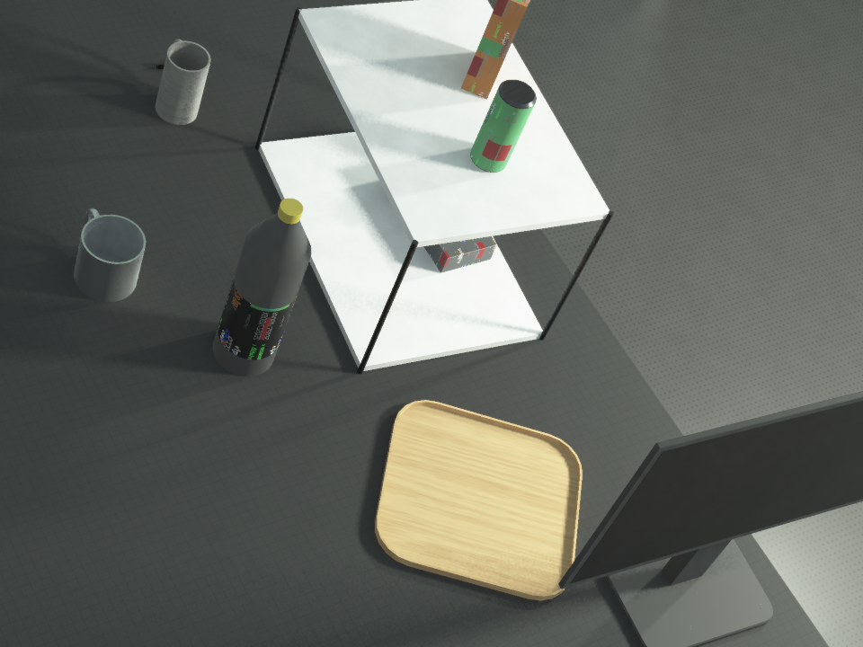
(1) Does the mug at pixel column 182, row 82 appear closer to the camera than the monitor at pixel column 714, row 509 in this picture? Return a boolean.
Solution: false
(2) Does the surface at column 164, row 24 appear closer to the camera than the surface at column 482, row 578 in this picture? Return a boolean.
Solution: false
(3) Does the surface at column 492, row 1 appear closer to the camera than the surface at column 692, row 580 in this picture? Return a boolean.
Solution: false
